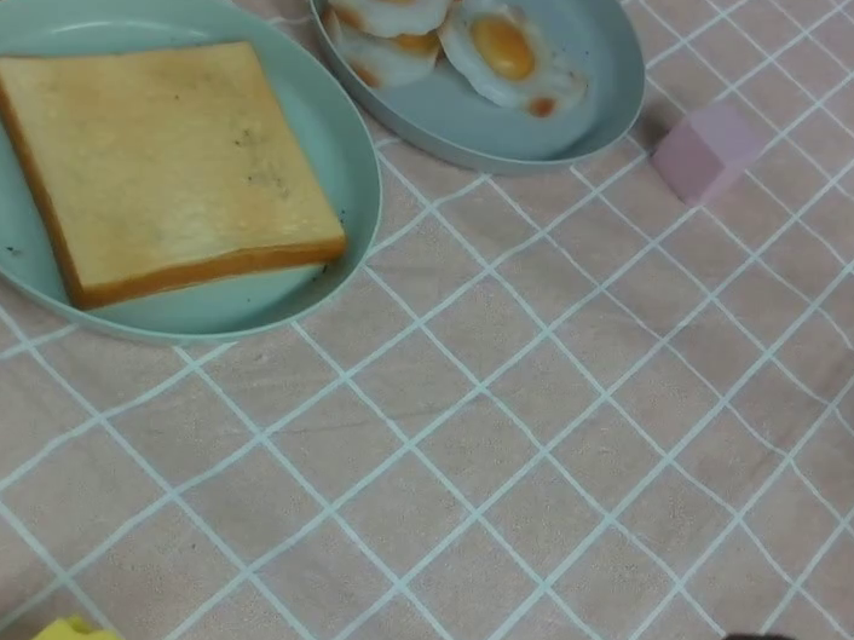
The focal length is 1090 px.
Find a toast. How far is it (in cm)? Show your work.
Pixel: (179, 194)
Edge pixels: (29, 185), (292, 133)
Size in the image = √((292 - 29)² + (185 - 133)²) = 268 px
Real size ≈ 11.7 cm
Depth = focal length · real size / size in the image = 1090 · 11.7 / 268 = 47.6 cm
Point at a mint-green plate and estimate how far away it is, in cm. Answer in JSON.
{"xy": [217, 303], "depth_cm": 44.2}
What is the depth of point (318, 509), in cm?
41.4
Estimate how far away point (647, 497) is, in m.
0.475
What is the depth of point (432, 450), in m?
0.446
